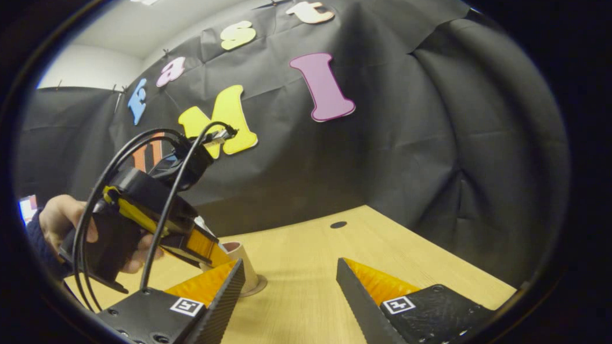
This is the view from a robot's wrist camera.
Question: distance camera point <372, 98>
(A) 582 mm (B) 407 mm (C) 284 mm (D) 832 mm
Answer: A

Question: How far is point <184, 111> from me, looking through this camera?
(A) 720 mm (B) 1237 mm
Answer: A

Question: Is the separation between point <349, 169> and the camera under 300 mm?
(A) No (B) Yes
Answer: A

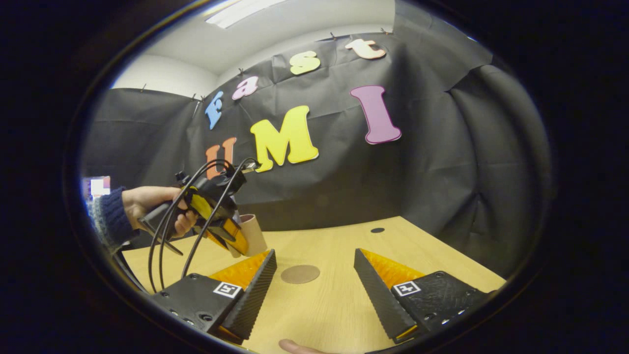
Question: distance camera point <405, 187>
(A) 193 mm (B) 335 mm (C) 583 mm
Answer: C

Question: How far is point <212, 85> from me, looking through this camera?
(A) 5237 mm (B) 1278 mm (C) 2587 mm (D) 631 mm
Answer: B

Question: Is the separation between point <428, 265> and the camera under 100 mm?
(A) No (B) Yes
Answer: A

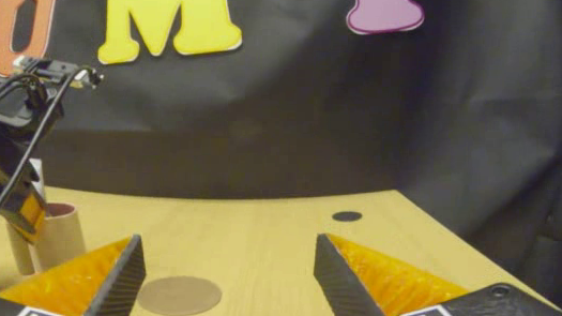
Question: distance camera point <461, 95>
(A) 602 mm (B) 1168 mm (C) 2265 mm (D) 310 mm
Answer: A

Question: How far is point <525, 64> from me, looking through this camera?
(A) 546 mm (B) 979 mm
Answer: A

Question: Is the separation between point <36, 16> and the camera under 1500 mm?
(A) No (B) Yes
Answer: B

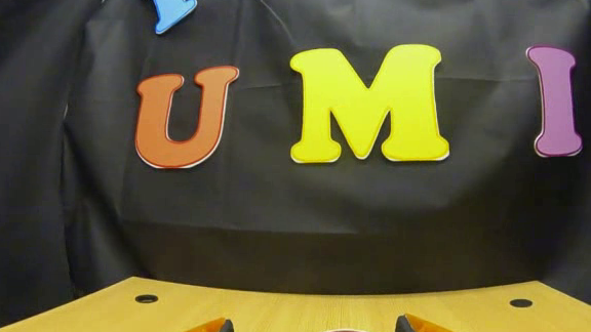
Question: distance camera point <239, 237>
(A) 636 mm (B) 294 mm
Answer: A

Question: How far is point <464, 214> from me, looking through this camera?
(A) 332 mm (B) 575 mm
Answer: B

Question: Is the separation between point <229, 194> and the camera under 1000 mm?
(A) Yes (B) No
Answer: A

